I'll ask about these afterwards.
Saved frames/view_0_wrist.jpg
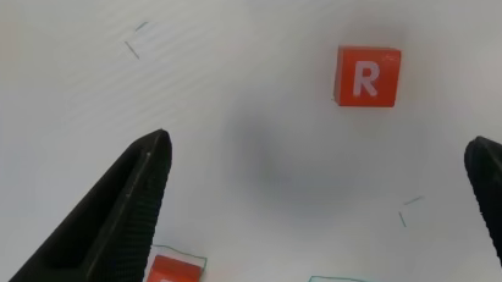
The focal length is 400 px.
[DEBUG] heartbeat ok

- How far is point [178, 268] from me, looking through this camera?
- 24.6 centimetres
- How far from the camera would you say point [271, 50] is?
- 20.9 centimetres
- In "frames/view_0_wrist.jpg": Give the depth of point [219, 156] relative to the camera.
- 22.9 centimetres
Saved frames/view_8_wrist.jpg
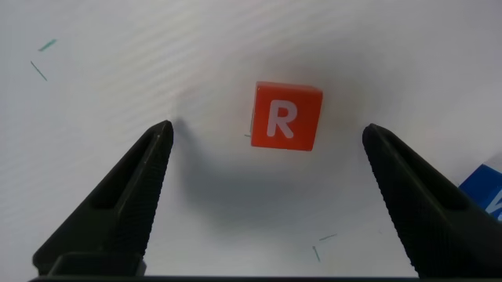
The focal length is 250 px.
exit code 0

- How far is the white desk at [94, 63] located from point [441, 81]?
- 17.0 centimetres
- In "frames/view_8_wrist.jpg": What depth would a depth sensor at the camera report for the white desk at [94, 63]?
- 12.1 centimetres
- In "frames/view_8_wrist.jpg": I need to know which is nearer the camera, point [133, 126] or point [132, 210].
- point [132, 210]
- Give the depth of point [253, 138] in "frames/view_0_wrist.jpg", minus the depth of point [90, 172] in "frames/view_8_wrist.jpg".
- 8.3 centimetres
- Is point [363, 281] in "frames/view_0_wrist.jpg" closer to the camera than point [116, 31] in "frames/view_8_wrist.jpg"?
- no
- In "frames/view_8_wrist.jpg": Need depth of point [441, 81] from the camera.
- 12.4 centimetres
